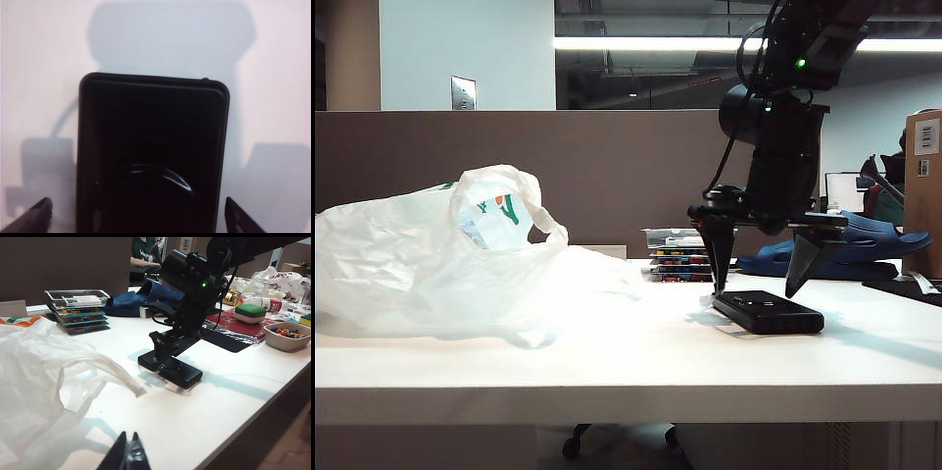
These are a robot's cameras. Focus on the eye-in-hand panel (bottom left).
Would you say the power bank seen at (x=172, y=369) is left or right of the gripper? right
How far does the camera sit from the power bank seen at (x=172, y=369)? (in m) 0.503
